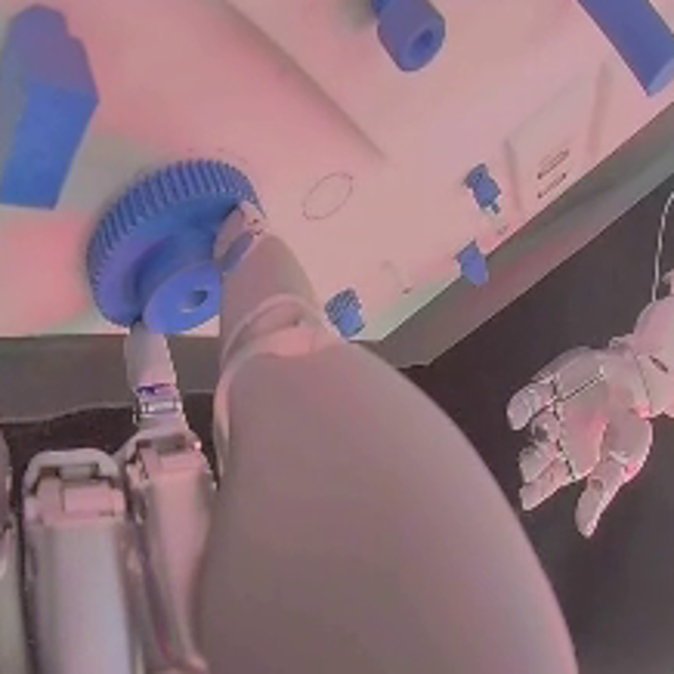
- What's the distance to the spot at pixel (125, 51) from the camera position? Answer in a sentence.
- The distance between the lens and the spot at pixel (125, 51) is 74 mm.
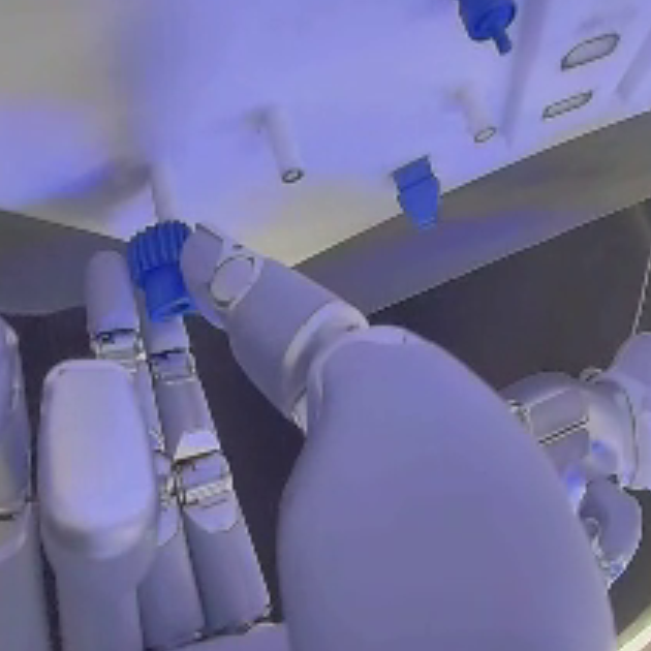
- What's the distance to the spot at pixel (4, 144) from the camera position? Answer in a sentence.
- The distance between the lens and the spot at pixel (4, 144) is 82 mm.
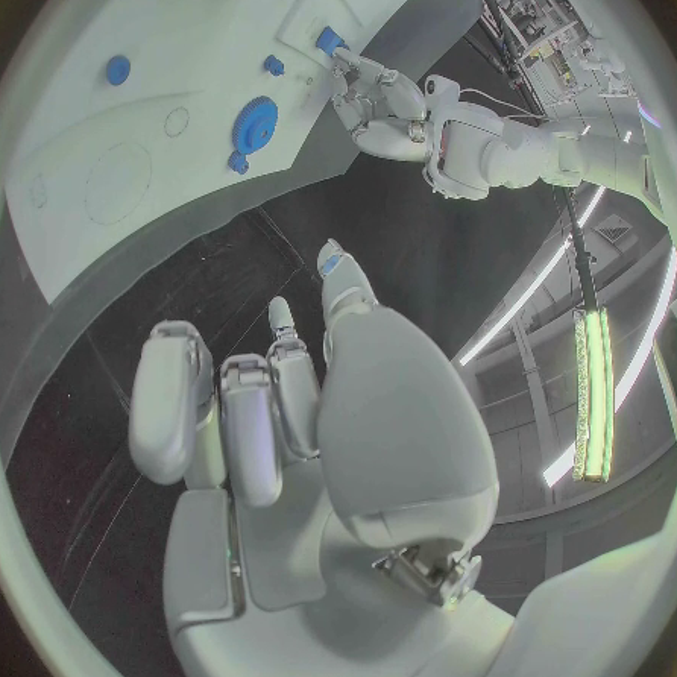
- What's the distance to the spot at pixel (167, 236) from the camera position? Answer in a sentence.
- The distance between the lens and the spot at pixel (167, 236) is 180 mm.
